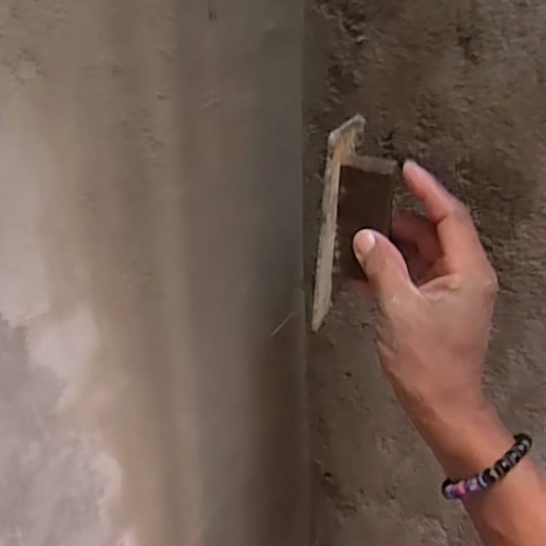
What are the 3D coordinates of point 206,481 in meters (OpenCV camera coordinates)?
(-0.051, 0.162, 0.503)

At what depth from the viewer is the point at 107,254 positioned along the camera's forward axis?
0.339 meters

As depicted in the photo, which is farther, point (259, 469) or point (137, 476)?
point (259, 469)

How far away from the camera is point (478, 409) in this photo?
0.345 metres

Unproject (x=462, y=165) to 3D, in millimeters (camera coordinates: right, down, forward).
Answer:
(120, -68, 397)

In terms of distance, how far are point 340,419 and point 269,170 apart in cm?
26.8

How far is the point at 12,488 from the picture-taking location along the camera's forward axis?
13.31 inches

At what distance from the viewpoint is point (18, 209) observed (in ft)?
0.937

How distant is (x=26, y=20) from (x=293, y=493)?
1.648 ft

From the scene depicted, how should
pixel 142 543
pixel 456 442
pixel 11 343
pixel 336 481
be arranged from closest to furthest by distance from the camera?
pixel 11 343 < pixel 456 442 < pixel 142 543 < pixel 336 481

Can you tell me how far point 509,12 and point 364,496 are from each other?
1.533 ft

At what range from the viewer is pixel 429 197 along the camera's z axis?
361 mm

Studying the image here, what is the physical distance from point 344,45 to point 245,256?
0.150 meters

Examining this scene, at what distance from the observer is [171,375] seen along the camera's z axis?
1.367 feet

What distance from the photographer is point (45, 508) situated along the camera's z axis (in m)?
0.366

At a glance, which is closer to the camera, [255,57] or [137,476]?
[255,57]

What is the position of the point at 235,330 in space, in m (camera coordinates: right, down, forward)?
(-0.026, 0.041, 0.458)

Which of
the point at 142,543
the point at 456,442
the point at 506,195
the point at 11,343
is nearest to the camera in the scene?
the point at 11,343

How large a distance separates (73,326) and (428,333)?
18.7 centimetres

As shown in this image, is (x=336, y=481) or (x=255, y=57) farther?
(x=336, y=481)

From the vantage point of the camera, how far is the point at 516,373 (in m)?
0.464

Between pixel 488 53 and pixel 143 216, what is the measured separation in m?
0.212

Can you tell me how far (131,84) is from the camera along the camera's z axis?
309 mm
